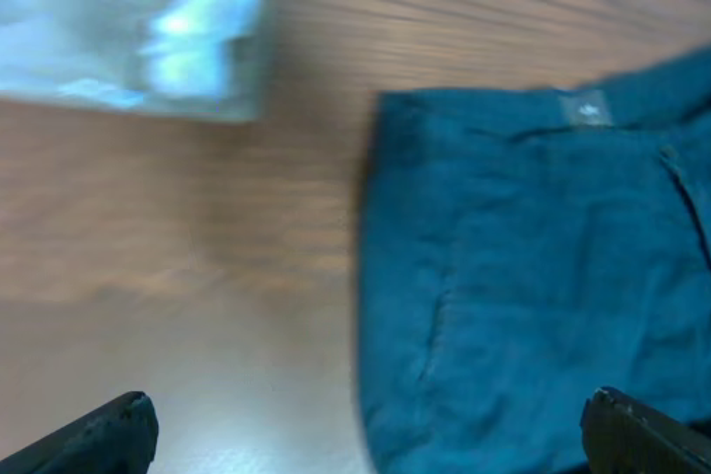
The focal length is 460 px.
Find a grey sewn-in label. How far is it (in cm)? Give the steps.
Position in the image: (586, 111)
Opposite edges: (581, 91), (590, 125)
Apparent span = √((590 - 581)² + (125 - 91)²) = 35 px
Real span ≈ 2.8 cm
Depth = focal length × real span / apparent span = 460 × 2.8 / 35 = 36.8 cm
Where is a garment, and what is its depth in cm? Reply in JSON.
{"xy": [589, 215], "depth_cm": 33.8}
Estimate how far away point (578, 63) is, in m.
0.359
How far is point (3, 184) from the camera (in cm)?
26.3
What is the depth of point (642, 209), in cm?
35.0
